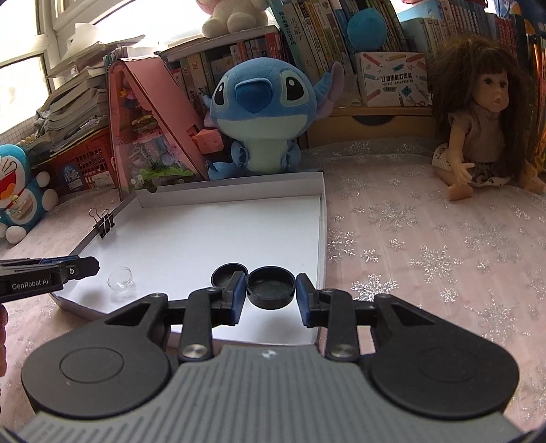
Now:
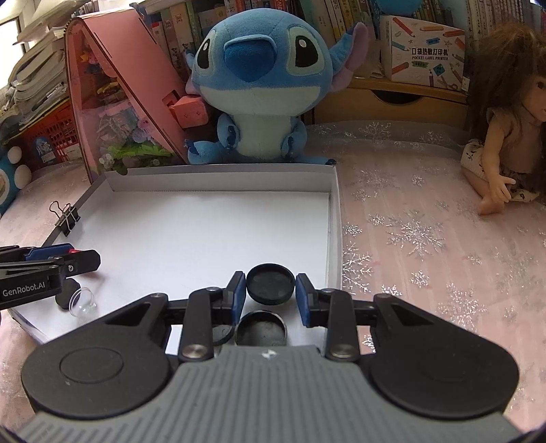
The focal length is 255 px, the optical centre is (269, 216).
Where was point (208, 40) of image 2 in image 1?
[222, 83]
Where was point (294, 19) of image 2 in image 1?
[284, 65]
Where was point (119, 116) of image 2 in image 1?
[151, 143]
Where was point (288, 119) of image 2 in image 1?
[285, 141]
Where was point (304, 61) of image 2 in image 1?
[293, 95]
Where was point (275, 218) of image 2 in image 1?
[279, 214]
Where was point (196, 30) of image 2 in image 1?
[209, 76]
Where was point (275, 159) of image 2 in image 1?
[276, 172]
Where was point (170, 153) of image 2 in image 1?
[193, 173]
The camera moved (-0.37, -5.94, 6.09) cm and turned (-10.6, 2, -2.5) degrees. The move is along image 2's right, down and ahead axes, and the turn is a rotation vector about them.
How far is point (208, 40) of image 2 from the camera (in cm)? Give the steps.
Match in image 1: (222, 83)
Lens distortion: too large to triangulate
Depth by eye ≈ 20.1 cm
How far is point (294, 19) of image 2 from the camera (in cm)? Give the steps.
Match in image 1: (284, 65)
Lens distortion: too large to triangulate
Depth by eye ≈ 18.8 cm
